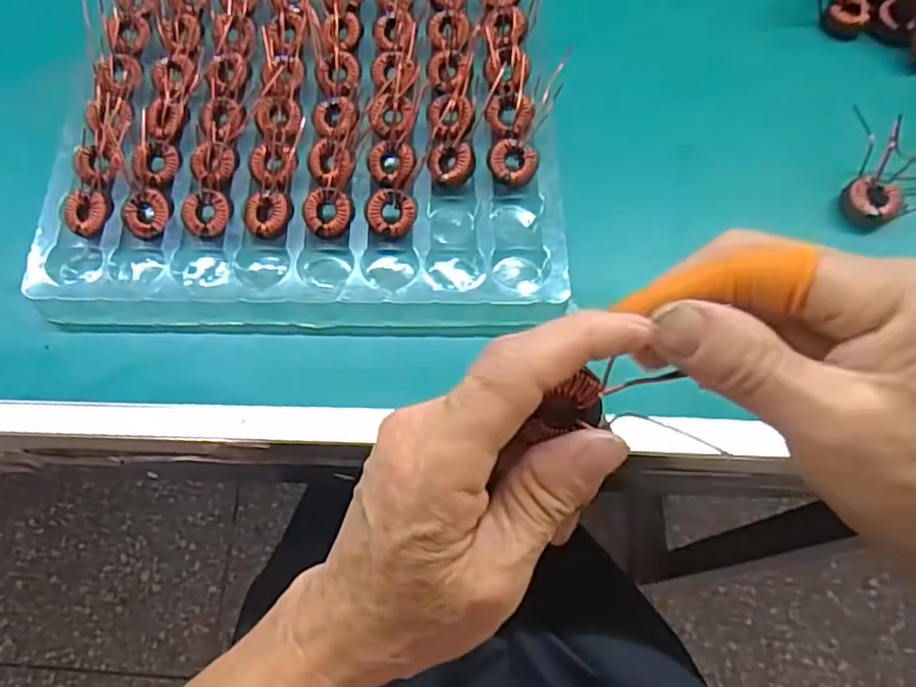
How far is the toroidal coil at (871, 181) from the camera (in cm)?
35.7
